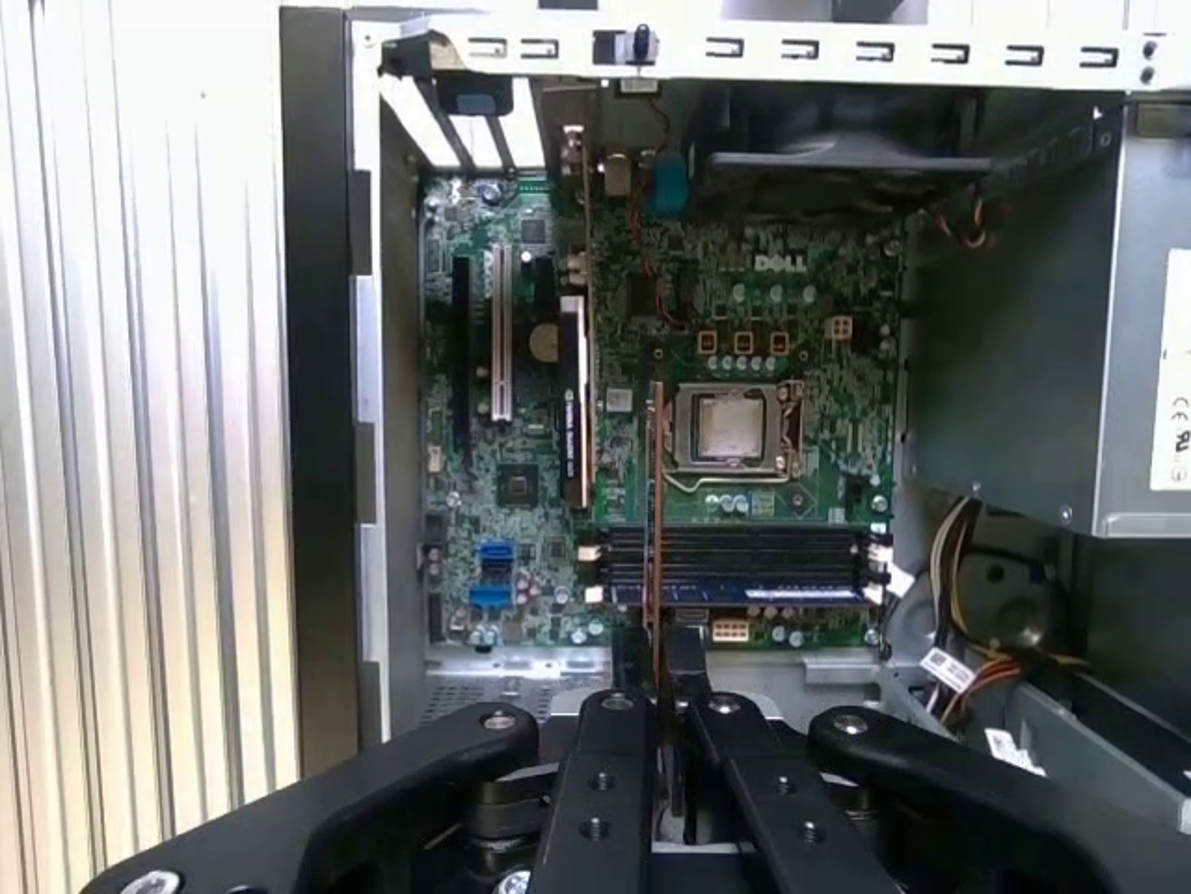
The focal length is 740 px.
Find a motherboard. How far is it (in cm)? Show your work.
Position in the image: (763, 325)
Opposite edges: (425, 412), (892, 412)
Apparent span = 892 − 425 = 467 px
Real span ≈ 24.2 cm
Distance = focal length × real span / apparent span = 740 × 24.2 / 467 = 38.3 cm
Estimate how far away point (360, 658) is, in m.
0.23
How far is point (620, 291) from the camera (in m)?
0.37
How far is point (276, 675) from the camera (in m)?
0.41
